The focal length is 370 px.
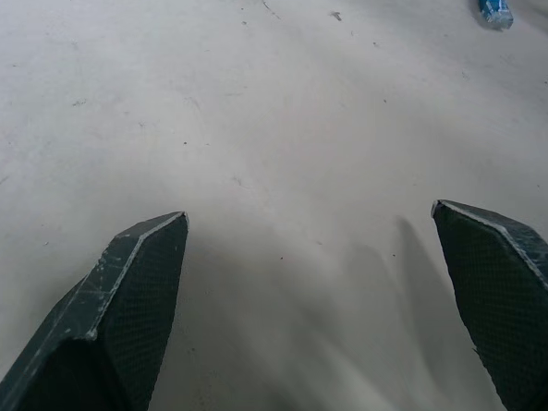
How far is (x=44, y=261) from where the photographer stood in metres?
0.093

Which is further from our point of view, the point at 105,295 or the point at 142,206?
the point at 142,206

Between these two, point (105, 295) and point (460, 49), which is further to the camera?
point (460, 49)

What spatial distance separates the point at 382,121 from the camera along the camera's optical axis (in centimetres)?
13.9

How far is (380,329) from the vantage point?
0.095 metres

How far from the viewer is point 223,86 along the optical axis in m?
0.139

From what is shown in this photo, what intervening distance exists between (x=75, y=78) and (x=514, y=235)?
0.469 feet

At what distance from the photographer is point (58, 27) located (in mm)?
145

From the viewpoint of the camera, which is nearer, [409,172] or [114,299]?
[114,299]

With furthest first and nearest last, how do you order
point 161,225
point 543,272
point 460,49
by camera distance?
point 460,49, point 161,225, point 543,272

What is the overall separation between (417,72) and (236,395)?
0.150 m

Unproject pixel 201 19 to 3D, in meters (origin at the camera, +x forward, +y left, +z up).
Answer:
(0.161, 0.032, 0.083)

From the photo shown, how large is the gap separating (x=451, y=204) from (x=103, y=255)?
8.3 cm

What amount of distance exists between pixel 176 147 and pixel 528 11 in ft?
0.756

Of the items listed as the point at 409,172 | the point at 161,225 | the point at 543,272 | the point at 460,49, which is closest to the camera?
the point at 543,272

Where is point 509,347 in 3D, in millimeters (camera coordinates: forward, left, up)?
(68, -45, -27)

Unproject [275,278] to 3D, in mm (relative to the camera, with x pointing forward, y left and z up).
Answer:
(100, -1, -20)

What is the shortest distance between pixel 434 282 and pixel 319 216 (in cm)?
3.8

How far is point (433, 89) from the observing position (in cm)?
15.6

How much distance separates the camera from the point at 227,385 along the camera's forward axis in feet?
0.273

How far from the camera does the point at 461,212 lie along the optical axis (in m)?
0.087

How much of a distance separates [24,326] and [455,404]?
0.102 metres

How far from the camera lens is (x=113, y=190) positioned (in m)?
0.107
